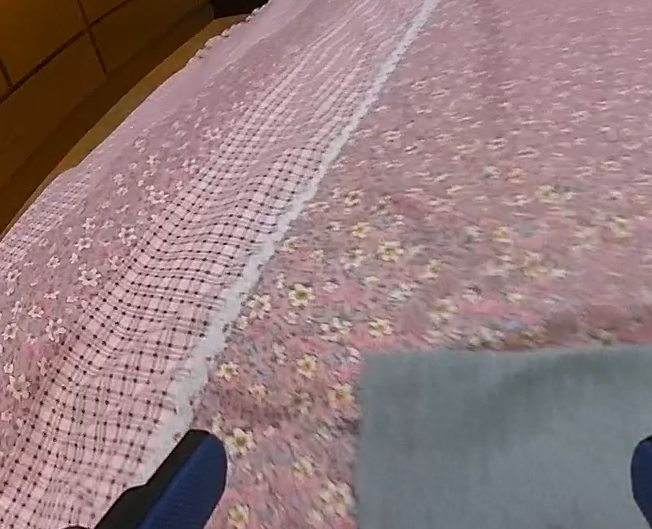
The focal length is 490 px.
Q1. Work out which of the spot at <54, 214> and the spot at <471, 60> is closer to the camera.
A) the spot at <54, 214> B) the spot at <471, 60>
A1. A

Q2. Taking 5 inches as the threshold, is the spot at <386, 193> beyond it from the camera?
A) Yes B) No
A2. A

Q3. Say which is more distant from the camera: the spot at <467, 263> or the spot at <607, 4>.
A) the spot at <467, 263> B) the spot at <607, 4>
A3. B

Q4. Work out how far the spot at <367, 452> is from the camera's viewpoint.
A) 2.6 inches B) 1.2 inches C) 5.7 inches D) 12.6 inches
A4. C

